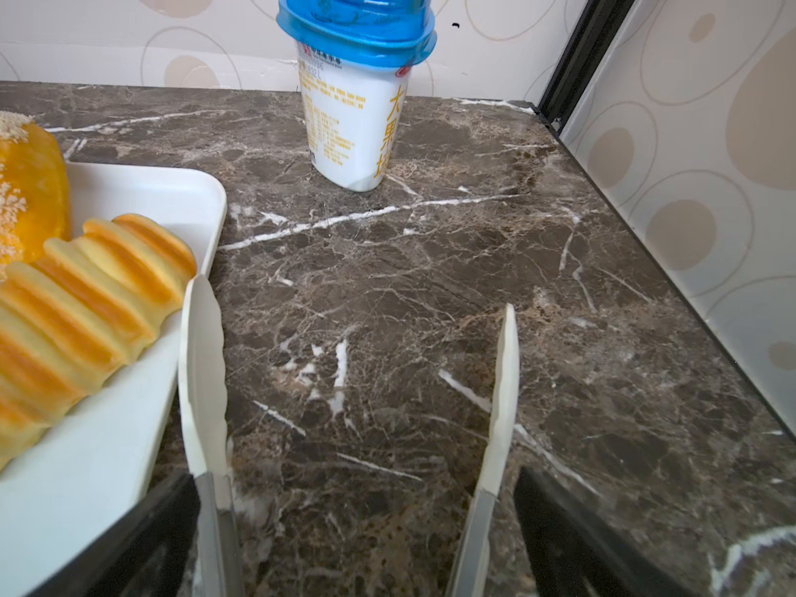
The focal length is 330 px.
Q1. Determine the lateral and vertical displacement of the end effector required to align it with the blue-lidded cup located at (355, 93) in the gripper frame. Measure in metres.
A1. 0.002 metres right; 0.099 metres up.

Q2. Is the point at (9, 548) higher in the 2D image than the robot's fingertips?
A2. No.

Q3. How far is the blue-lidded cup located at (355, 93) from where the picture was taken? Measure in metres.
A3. Roughly 0.199 metres.

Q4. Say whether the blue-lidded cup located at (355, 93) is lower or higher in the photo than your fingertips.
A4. Higher.

